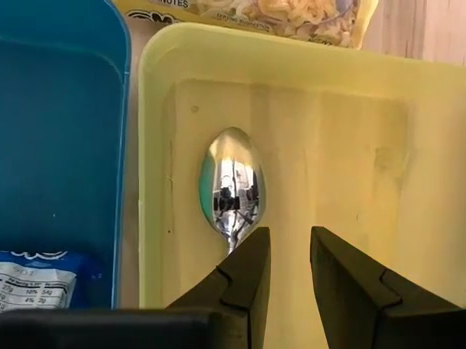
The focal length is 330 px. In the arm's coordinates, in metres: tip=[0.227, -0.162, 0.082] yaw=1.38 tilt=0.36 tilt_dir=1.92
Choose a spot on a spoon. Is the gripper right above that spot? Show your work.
Spoon: at (231, 195)
Spot straight below the gripper: (240, 197)
Gap right in the image ≈ -0.004 m
Gap up in the image ≈ 0.002 m
Image right, in the arm's axes = (cos(yaw), sin(yaw)) = (cos(1.38), sin(1.38)) = (0.190, 0.982)
Image up, in the arm's axes = (-sin(yaw), cos(yaw)) = (-0.982, 0.190)
Move = gap right × image right + gap up × image up = -0.004 × (0.190, 0.982) + 0.002 × (-0.982, 0.190) = (-0.003, -0.004) m
New position = tip + move = (0.227, -0.162) + (-0.003, -0.004) = (0.224, -0.166) m
Distance to move = √((-0.003)² + (-0.004)²) = 0.005 m
Lined up (within 0.02 m)? 0.005 < 0.02, so yes
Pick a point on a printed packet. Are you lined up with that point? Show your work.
Printed packet: at (0, 285)
Spot straight below the gripper: (240, 197)
Gap right in the image ≈ -0.113 m
Gap up in the image ≈ -0.031 m
Image right, in the arm's axes = (cos(yaw), sin(yaw)) = (cos(1.38), sin(1.38)) = (0.190, 0.982)
Image up, in the arm's axes = (-sin(yaw), cos(yaw)) = (-0.982, 0.190)
Move = gap right × image right + gap up × image up = -0.113 × (0.190, 0.982) + (-0.031) × (-0.982, 0.190) = (0.009, -0.117) m
New position = tip + move = (0.227, -0.162) + (0.009, -0.117) = (0.236, -0.279) m
Distance to move = √(0.009² + (-0.117)²) = 0.117 m
Lined up (within 0.02 m)? 0.117 ≥ 0.02, so no
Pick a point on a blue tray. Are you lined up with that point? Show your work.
Blue tray: at (30, 130)
Spot straight below the gripper: (240, 197)
Gap right in the image ≈ -0.103 m
Gap up in the image ≈ 0.037 m
Image right, in the arm's axes = (cos(yaw), sin(yaw)) = (cos(1.38), sin(1.38)) = (0.190, 0.982)
Image up, in the arm's axes = (-sin(yaw), cos(yaw)) = (-0.982, 0.190)
Move = gap right × image right + gap up × image up = -0.103 × (0.190, 0.982) + 0.037 × (-0.982, 0.190) = (-0.056, -0.094) m
New position = tip + move = (0.227, -0.162) + (-0.056, -0.094) = (0.171, -0.256) m
Distance to move = √((-0.056)² + (-0.094)²) = 0.109 m
Lined up (within 0.02 m)? 0.109 ≥ 0.02, so no
